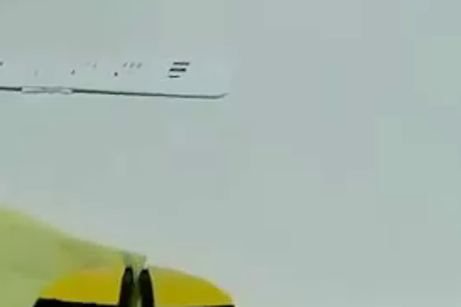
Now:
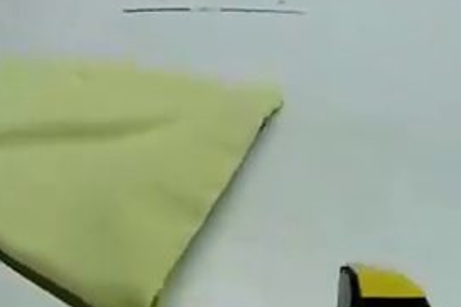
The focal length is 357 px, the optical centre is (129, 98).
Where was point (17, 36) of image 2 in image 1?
out of view
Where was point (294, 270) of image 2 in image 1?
out of view
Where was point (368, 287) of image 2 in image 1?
on the gripper
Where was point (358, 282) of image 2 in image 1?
on the gripper
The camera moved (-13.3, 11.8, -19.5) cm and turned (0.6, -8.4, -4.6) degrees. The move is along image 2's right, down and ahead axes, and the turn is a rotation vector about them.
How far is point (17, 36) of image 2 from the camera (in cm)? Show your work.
Same point in image 1: out of view, so can't triangulate
Depth by eye ≈ 61.6 cm
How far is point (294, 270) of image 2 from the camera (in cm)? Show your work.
Same point in image 1: out of view, so can't triangulate
Depth by eye ≈ 14.0 cm
